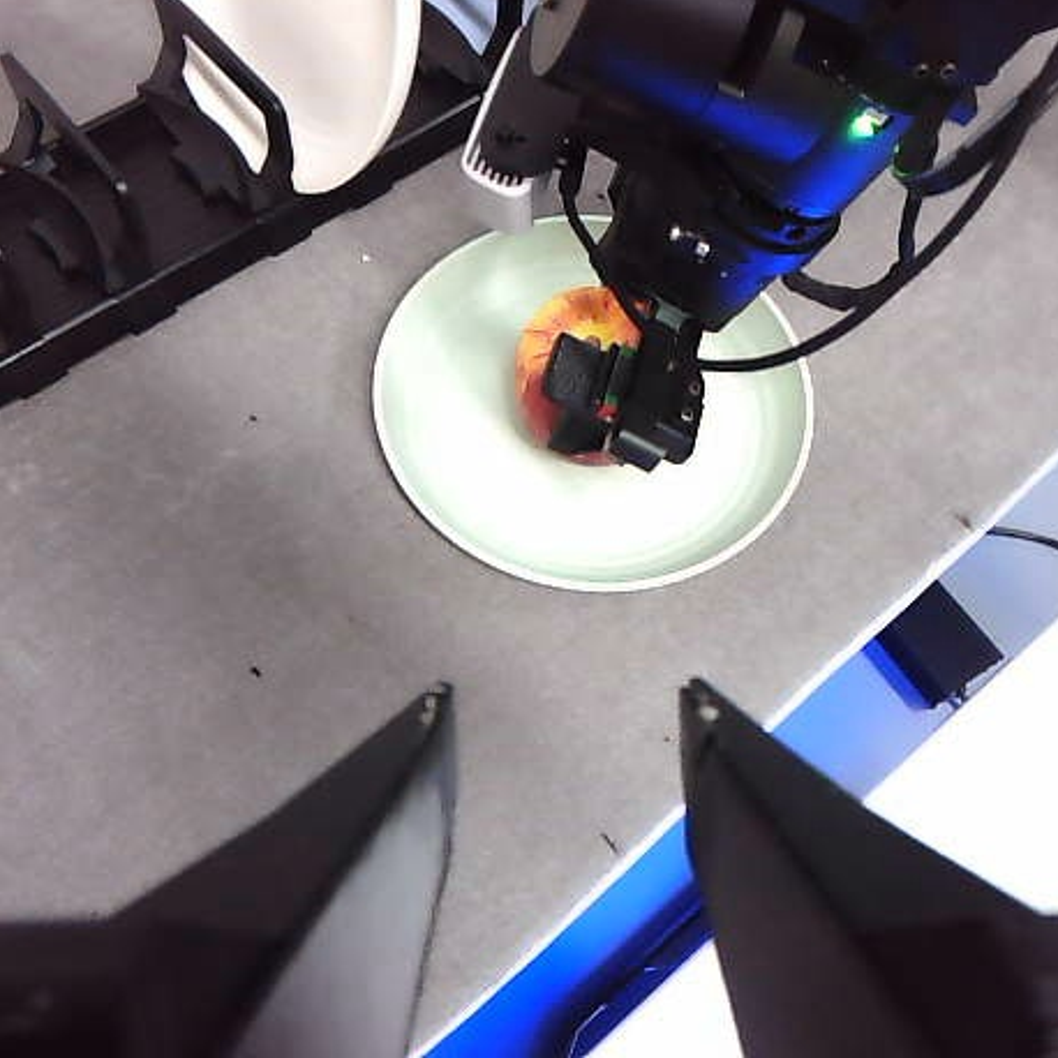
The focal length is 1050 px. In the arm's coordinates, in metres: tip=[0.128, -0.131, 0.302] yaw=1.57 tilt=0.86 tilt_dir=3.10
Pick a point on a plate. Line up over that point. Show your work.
Plate: at (504, 481)
Spot straight below the gripper: (532, 981)
Offset right in the picture ~ -0.016 m
Offset up in the picture ~ 0.204 m
Picture right, in the arm's axes = (cos(yaw), sin(yaw)) = (cos(1.57), sin(1.57)) = (0.001, 1.000)
Picture up, in the arm's axes = (-sin(yaw), cos(yaw)) = (-1.000, 0.001)
Move = offset right * picture right + offset up * picture up = -0.016 * (0.001, 1.000) + 0.204 * (-1.000, 0.001) = (-0.204, -0.016) m
Target = tip + move = (0.128, -0.131) + (-0.204, -0.016) = (-0.076, -0.147) m
Length of the move = sqrt((-0.204)**2 + (-0.016)**2) = 0.205 m
Lined up before moving (within 0.02 m)? 0.205 >= 0.02, so no
